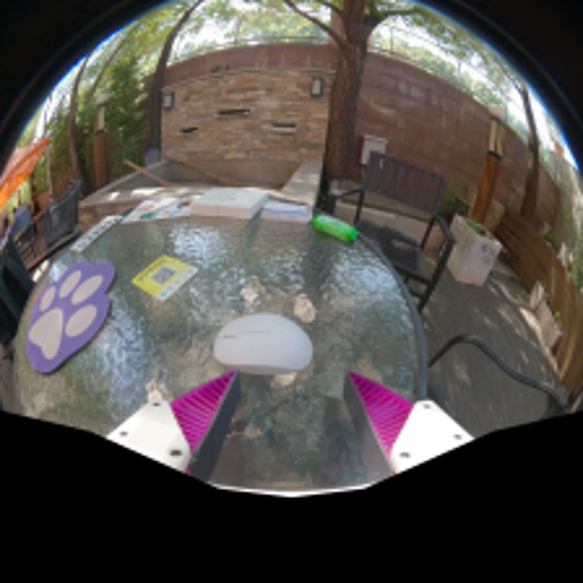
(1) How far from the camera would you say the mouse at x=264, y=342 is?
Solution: Roughly 0.204m
